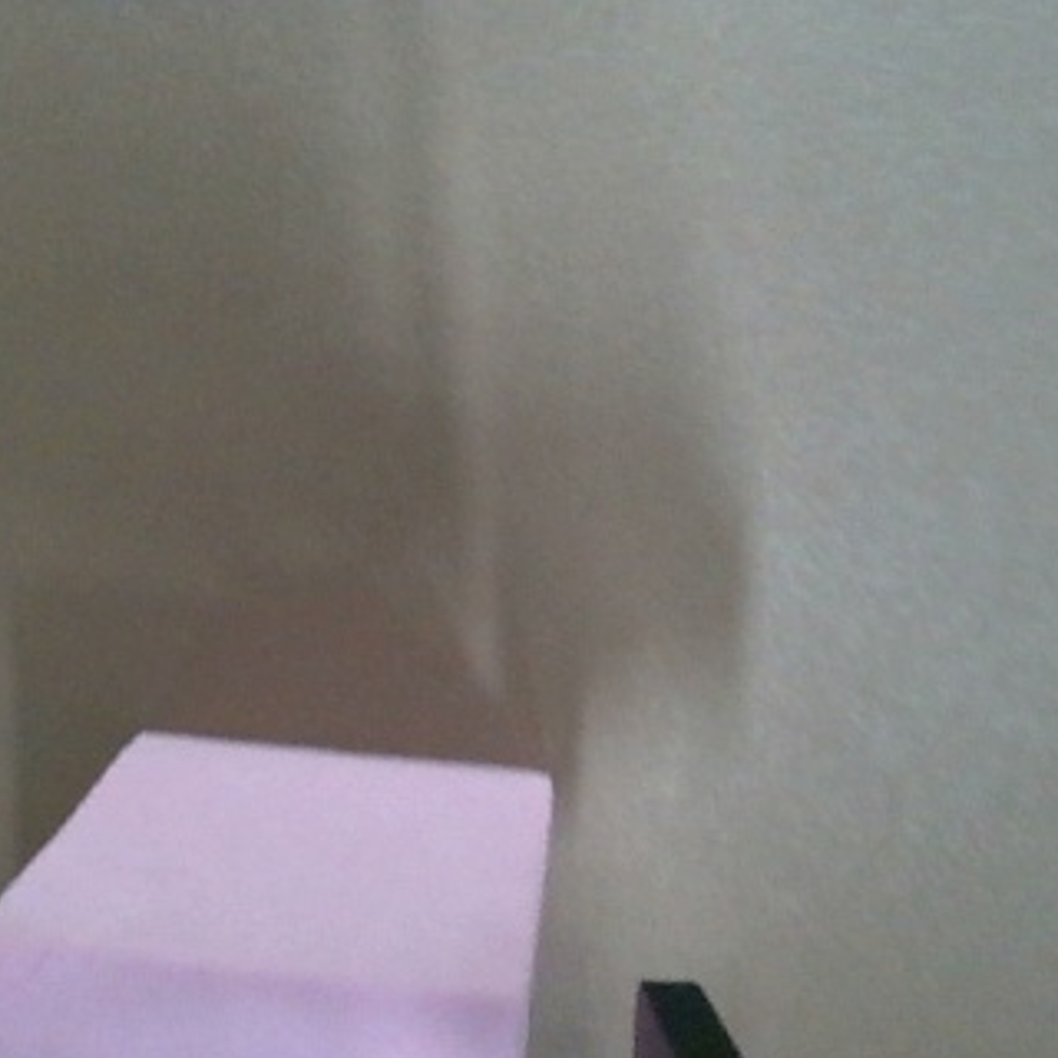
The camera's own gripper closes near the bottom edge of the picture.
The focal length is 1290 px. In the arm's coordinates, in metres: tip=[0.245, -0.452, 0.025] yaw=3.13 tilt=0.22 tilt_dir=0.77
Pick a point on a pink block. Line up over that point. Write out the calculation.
Pink block: pixel (252, 976)
Spot straight below the gripper: (260, 1047)
Gap right in the picture: about 0.006 m
Gap up in the picture: about 0.028 m
Picture right, in the arm's axes = (cos(yaw), sin(yaw)) = (cos(3.13), sin(3.13)) = (-1.000, 0.012)
Picture up, in the arm's axes = (-sin(yaw), cos(yaw)) = (-0.012, -1.000)
Move = gap right * picture right + gap up * picture up = 0.006 * (-1.000, 0.012) + 0.028 * (-0.012, -1.000) = (-0.006, -0.028) m
Target = tip + move = (0.245, -0.452) + (-0.006, -0.028) = (0.239, -0.480) m
Distance to move = sqrt((-0.006)^2 + (-0.028)^2) = 0.029 m
Lined up already (within 0.02 m)? 0.029 >= 0.02, so no
